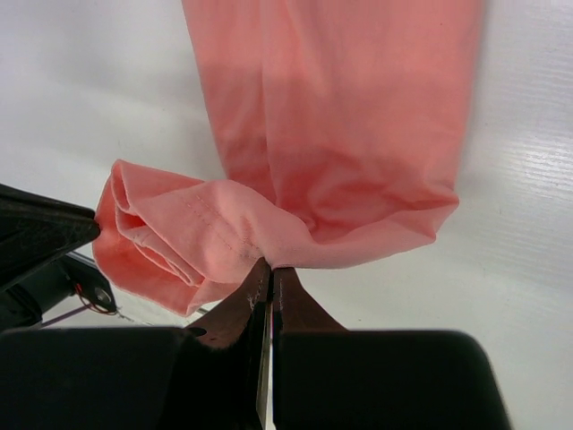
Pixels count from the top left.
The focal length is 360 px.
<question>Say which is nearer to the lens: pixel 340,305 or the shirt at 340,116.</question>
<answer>The closer one is the shirt at 340,116.</answer>
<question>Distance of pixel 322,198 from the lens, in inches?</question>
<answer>I'd estimate 9.0 inches.</answer>
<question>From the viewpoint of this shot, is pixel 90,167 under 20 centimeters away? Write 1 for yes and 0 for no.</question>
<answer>0</answer>
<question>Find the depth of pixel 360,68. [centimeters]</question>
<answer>It's 18.9 centimeters away.</answer>
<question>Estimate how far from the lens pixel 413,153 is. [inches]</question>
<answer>Estimated at 7.8 inches.</answer>
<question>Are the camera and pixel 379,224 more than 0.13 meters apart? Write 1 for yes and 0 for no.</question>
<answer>1</answer>
